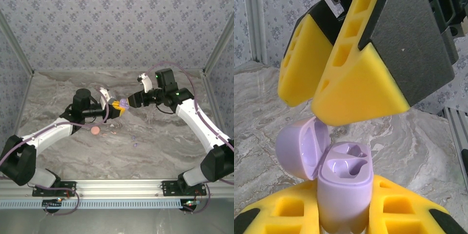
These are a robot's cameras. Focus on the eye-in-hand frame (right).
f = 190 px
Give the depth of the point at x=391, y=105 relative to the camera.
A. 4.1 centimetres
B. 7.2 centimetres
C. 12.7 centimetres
B.
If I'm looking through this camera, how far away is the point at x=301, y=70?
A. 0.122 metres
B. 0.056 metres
A.
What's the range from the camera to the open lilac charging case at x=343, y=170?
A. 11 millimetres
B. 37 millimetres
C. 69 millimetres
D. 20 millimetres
C.
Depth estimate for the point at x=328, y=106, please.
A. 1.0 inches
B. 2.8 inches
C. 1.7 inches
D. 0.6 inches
B.
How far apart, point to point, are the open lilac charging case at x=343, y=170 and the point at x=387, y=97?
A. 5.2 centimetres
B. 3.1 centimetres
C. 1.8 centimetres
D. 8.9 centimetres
B.
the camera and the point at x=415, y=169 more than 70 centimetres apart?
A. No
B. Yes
A.
